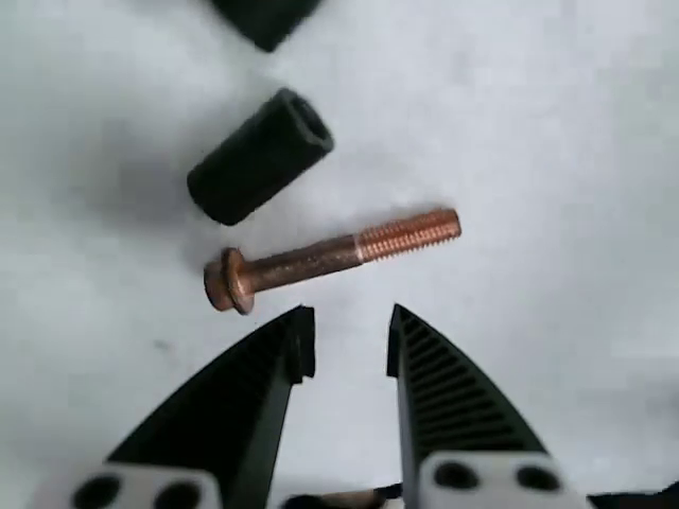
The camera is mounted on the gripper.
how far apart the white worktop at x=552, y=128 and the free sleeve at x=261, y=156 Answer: approx. 79 mm
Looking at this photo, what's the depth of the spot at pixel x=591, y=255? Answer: approx. 160 mm
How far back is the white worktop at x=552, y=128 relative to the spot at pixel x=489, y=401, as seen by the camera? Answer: approx. 36 mm
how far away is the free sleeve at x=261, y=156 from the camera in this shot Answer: approx. 118 mm
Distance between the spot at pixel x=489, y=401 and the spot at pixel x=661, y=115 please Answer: approx. 96 mm
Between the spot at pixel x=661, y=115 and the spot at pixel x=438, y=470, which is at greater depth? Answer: the spot at pixel x=661, y=115
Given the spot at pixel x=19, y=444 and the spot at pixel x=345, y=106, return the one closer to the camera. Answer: the spot at pixel x=345, y=106
